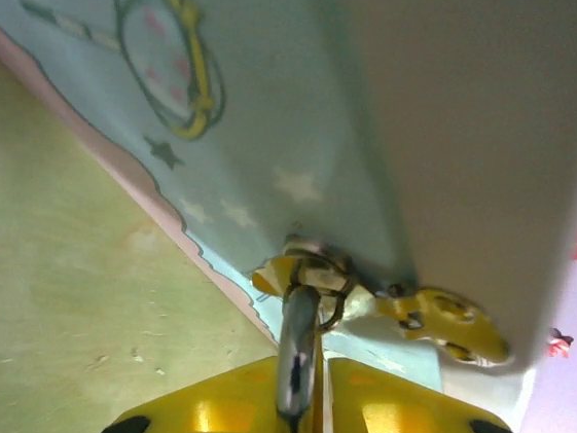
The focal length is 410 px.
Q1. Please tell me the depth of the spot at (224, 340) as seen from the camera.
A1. Around 5 in.

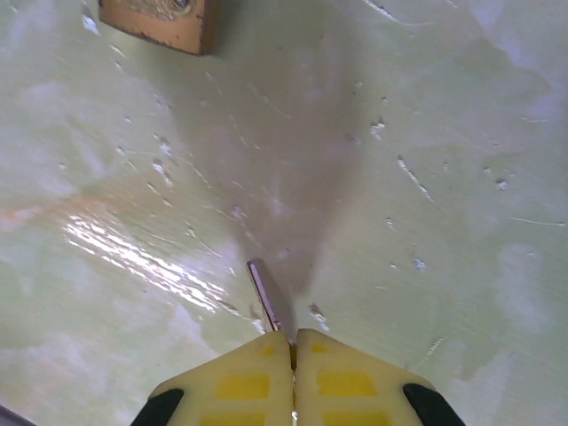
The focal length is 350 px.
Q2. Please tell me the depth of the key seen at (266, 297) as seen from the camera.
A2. Around 4 in.

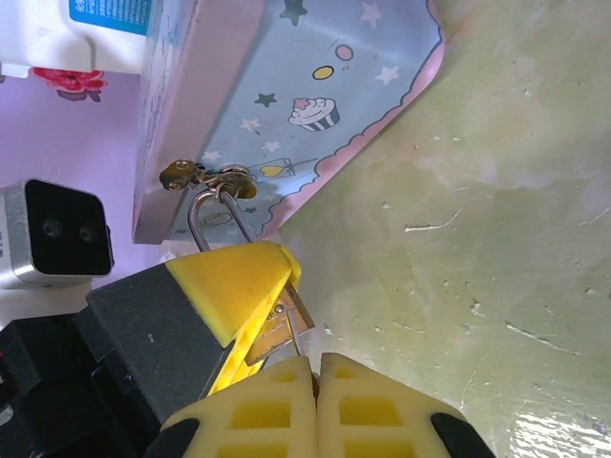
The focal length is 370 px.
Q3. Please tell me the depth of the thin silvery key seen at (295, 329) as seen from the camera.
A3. Around 5 in.

